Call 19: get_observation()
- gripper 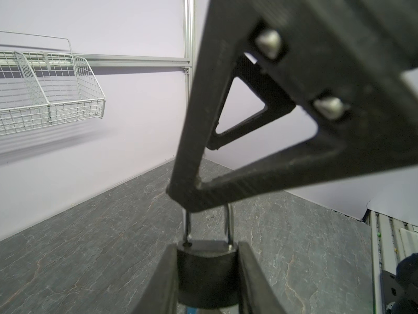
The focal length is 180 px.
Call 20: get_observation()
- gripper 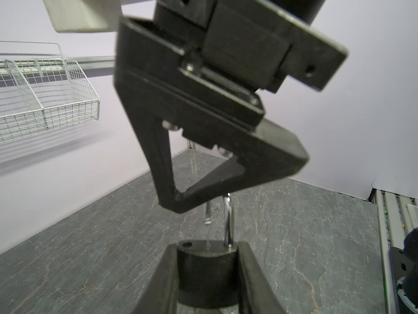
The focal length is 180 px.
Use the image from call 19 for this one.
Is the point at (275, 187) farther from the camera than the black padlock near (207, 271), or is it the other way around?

black padlock near (207, 271)

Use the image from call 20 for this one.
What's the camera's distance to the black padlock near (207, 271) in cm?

8.1

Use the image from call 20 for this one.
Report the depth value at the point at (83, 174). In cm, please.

56.3

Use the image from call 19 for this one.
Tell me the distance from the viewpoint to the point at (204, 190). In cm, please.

6.6

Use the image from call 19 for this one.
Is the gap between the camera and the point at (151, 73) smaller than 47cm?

no

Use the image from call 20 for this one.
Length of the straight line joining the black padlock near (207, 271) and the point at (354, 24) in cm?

63.7

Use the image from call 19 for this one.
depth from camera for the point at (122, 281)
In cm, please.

35.1

